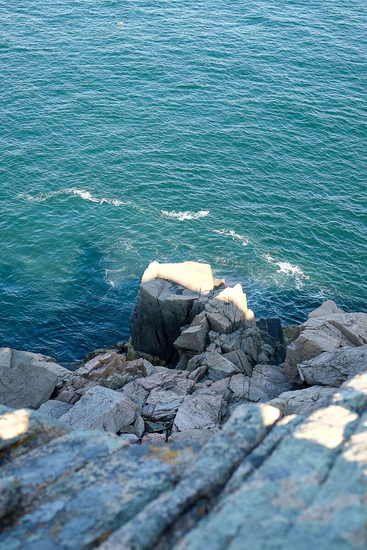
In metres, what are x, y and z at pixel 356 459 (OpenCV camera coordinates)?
(4.31, 4.59, 13.30)

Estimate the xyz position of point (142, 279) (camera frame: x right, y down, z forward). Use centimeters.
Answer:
(-473, 50, 6156)

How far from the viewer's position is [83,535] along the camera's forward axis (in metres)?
12.7

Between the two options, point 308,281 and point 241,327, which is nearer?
point 241,327

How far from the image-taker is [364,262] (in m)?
77.9

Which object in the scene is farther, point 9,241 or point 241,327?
point 9,241

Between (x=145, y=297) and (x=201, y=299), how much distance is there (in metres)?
6.28

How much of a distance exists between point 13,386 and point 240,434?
36.3 m

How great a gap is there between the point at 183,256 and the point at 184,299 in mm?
19790

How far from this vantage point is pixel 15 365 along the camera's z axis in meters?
49.7

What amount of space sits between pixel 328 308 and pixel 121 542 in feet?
175

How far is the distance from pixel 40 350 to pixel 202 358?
72.7 ft

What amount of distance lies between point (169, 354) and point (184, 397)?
17.2m

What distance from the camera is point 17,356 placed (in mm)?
51688

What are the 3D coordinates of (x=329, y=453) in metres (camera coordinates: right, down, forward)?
(3.78, 4.62, 13.80)

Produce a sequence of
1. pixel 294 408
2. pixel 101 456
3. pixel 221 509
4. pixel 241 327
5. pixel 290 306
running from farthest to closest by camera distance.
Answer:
1. pixel 290 306
2. pixel 241 327
3. pixel 294 408
4. pixel 101 456
5. pixel 221 509

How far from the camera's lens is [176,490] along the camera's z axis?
1314 cm

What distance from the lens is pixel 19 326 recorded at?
67.5m

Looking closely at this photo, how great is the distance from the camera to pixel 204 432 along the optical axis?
39.1 metres

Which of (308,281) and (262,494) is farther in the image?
(308,281)

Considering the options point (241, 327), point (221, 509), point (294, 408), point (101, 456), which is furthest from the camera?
point (241, 327)

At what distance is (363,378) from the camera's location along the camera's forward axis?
17797 millimetres

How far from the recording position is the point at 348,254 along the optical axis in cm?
7906
